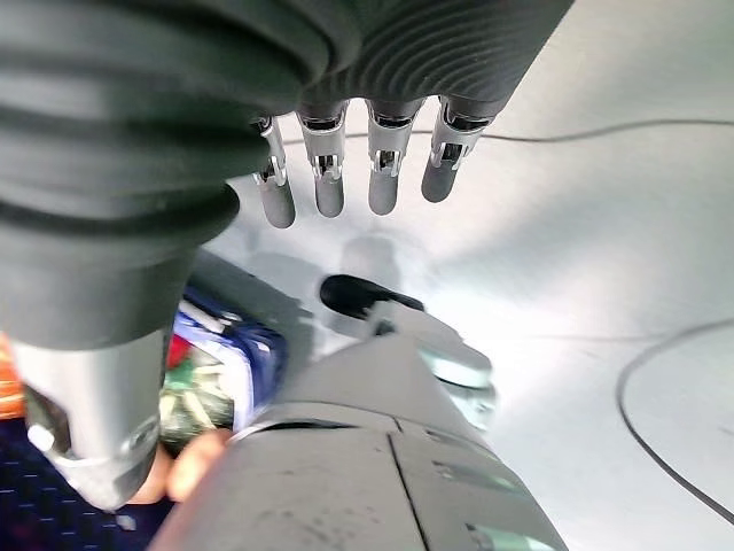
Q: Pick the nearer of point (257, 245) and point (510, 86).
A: Point (510, 86)
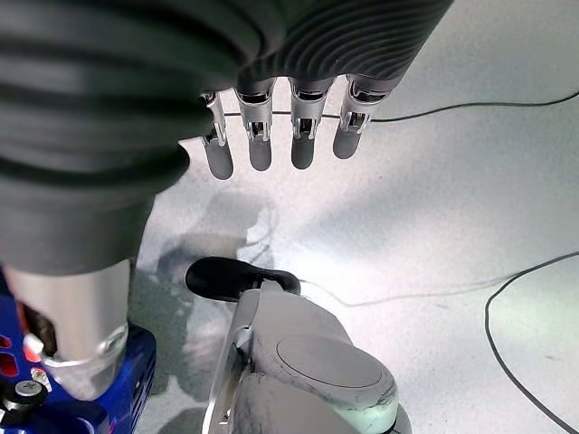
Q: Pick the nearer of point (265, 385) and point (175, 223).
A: Point (265, 385)
